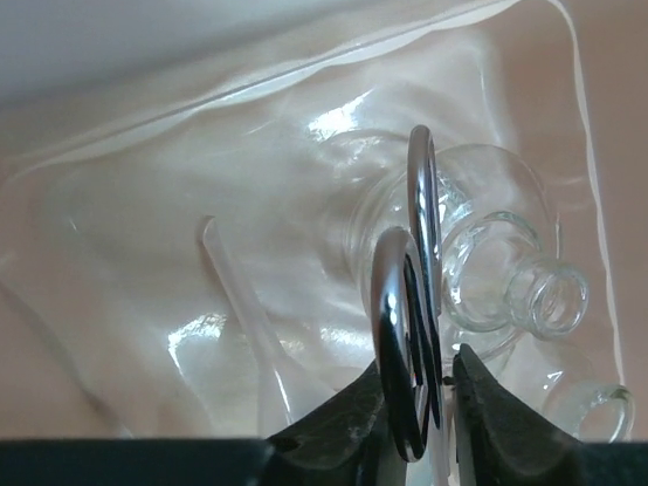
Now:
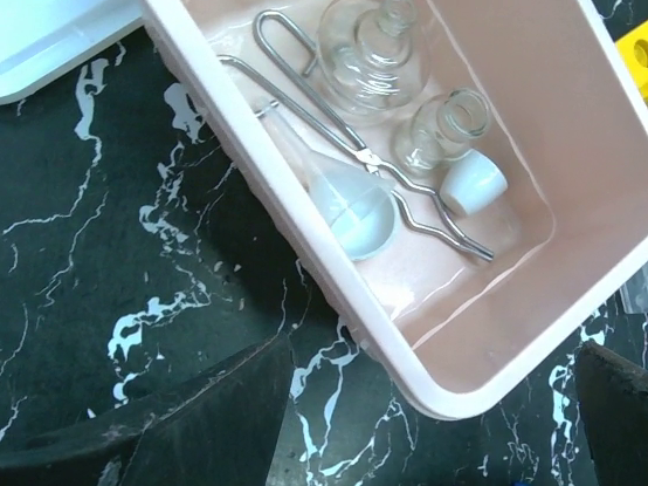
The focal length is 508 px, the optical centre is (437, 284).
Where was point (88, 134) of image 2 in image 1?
out of view
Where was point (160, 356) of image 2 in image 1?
out of view
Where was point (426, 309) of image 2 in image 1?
out of view
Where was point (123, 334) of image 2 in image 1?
out of view
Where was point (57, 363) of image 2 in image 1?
out of view
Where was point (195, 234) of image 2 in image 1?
out of view
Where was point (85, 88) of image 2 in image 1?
out of view
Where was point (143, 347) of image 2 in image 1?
out of view
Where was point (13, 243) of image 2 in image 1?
out of view
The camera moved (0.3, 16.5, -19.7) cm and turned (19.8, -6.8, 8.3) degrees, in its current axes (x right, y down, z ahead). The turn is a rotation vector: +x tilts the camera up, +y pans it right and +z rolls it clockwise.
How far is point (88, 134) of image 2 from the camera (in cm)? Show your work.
Same point in image 1: out of view, so can't triangulate
Depth by eye ≈ 29.8 cm
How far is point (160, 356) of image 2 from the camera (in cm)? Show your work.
Same point in image 1: out of view, so can't triangulate
Depth by eye ≈ 30.5 cm
